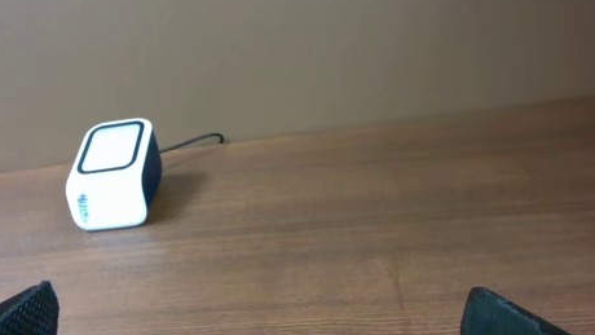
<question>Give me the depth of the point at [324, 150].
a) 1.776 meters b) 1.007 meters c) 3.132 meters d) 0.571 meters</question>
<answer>d</answer>
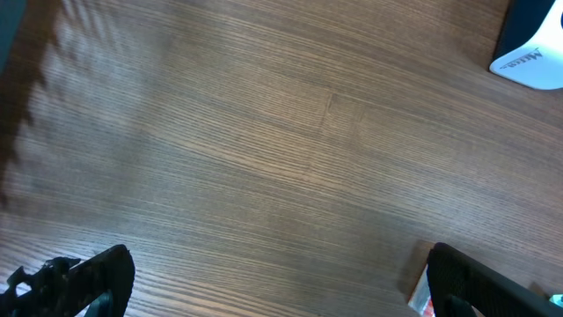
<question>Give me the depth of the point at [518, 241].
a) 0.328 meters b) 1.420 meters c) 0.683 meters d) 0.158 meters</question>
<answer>a</answer>
